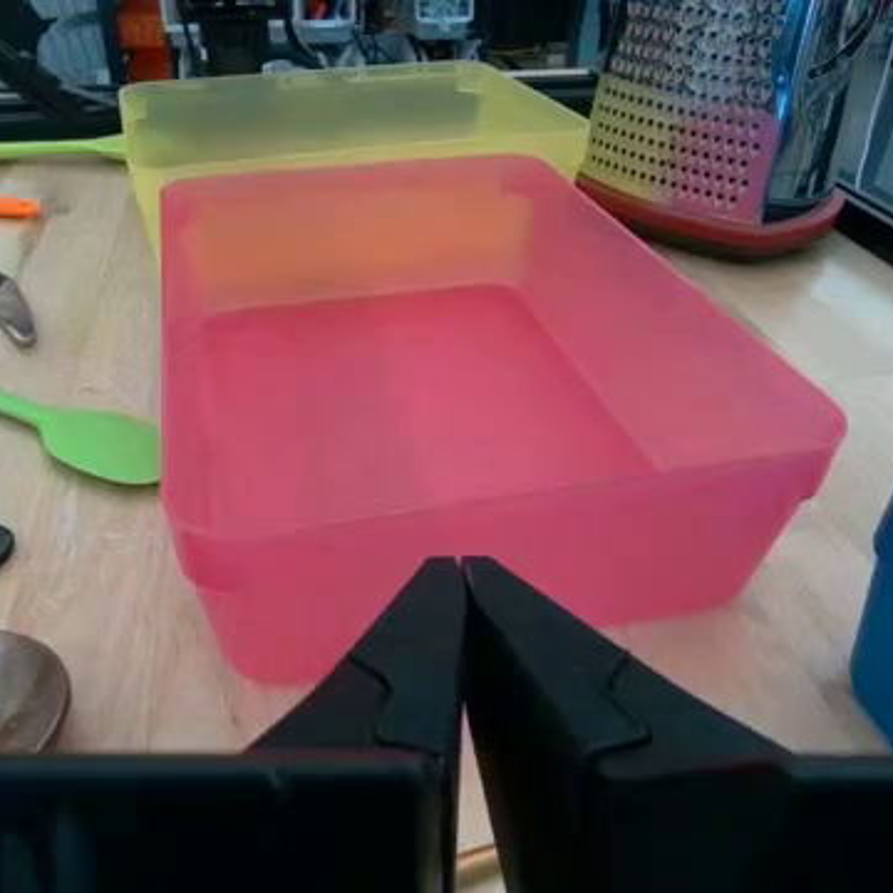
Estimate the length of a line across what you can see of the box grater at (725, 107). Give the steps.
Physical size ≈ 13.4 cm
Edge pixels: (601, 80), (836, 132)
Size in the image = √((836 − 601)² + (132 − 80)²) = 241 px
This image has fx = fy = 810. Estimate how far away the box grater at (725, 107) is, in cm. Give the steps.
Depth = focal length × physical size ÷ size in the image = 810 × 13.4 ÷ 241 = 45.0 cm
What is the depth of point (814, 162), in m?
0.449
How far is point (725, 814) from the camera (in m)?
0.040
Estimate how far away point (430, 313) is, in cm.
41.7
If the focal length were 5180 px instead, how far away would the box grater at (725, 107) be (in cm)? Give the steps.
Depth = focal length × physical size ÷ size in the image = 5180 × 13.4 ÷ 241 = 288.0 cm
